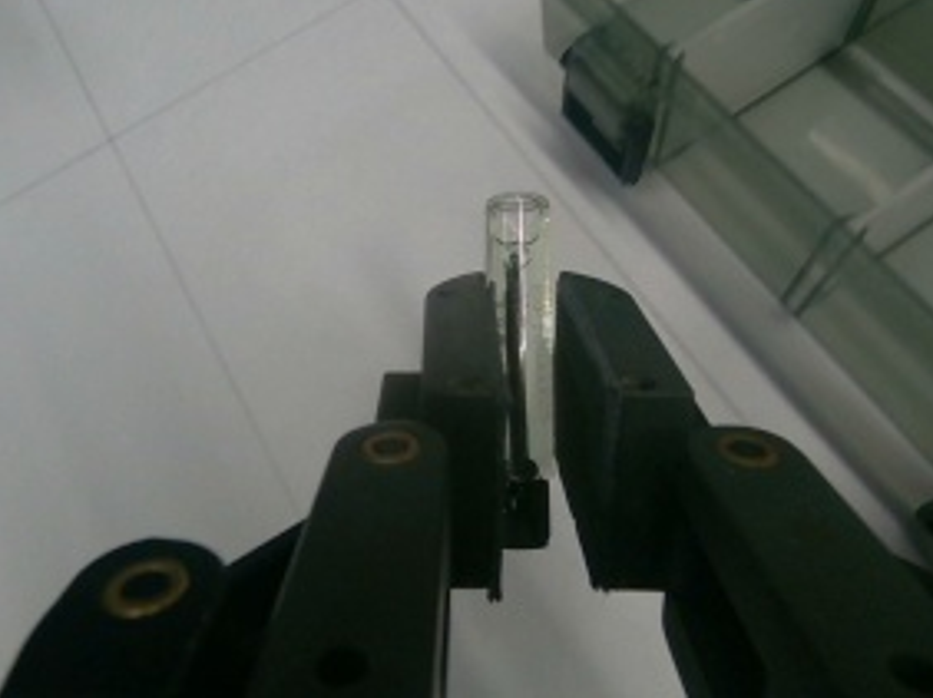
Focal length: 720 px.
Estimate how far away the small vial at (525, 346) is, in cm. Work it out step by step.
True span ≈ 3.5 cm
Endpoints: (513, 193), (535, 470)
Apparent span = √((535 − 513)² + (470 − 193)²) = 278 px
Depth = focal length × true span / apparent span = 720 × 3.5 / 278 = 9.1 cm
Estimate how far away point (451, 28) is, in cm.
20.6
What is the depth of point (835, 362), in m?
0.155
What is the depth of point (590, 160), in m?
0.183
